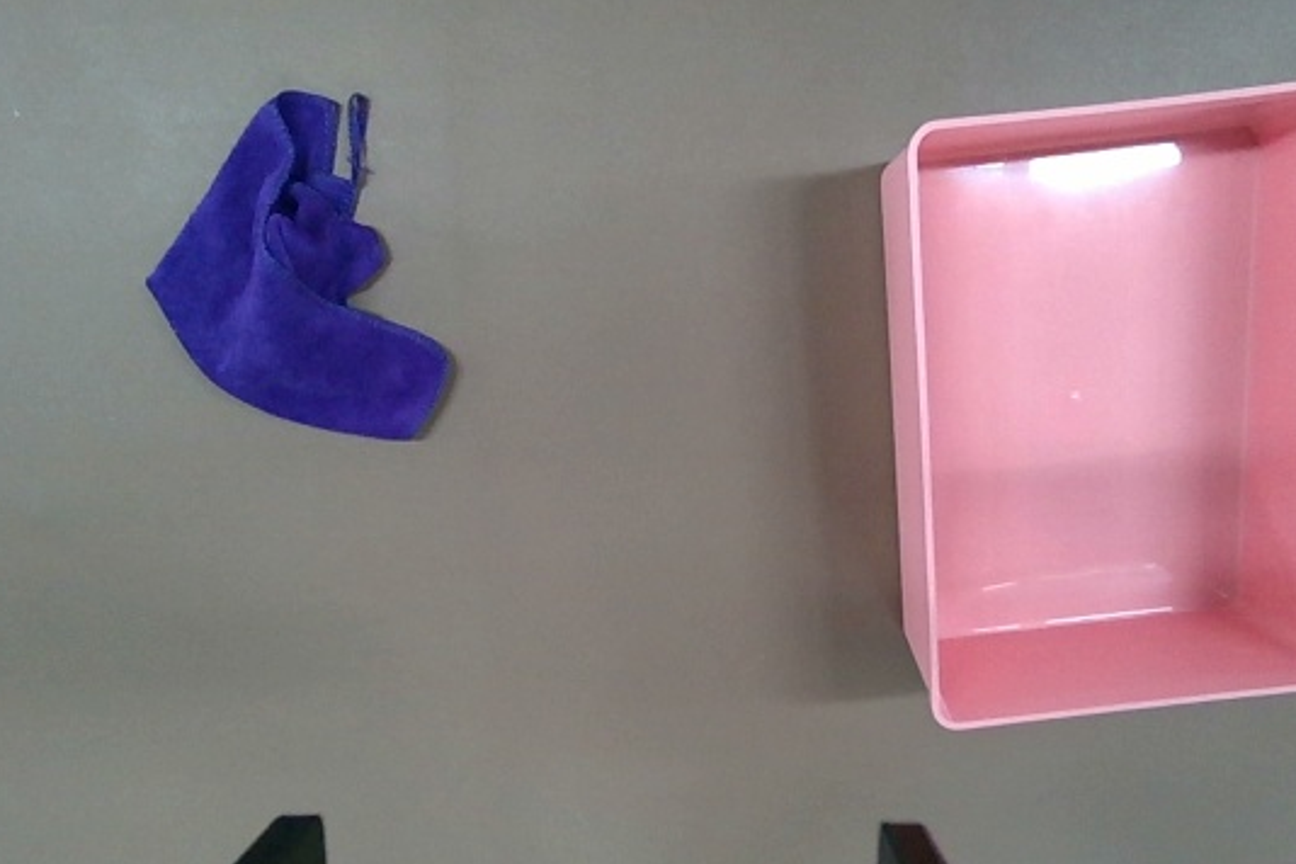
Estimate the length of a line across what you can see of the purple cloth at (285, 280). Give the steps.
True size ≈ 17.1 cm
Opposite edges: (240, 140), (335, 431)
Size in pixels = √((335 − 240)² + (431 − 140)²) = 306 px
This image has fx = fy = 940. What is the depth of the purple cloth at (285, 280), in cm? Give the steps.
Depth = focal length × true size / size in pixels = 940 × 17.1 / 306 = 52.5 cm
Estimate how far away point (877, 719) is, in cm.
62.8
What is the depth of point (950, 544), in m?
0.597
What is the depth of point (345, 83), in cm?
52.8
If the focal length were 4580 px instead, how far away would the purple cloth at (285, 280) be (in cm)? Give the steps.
Depth = focal length × true size / size in pixels = 4580 × 17.1 / 306 = 255.9 cm
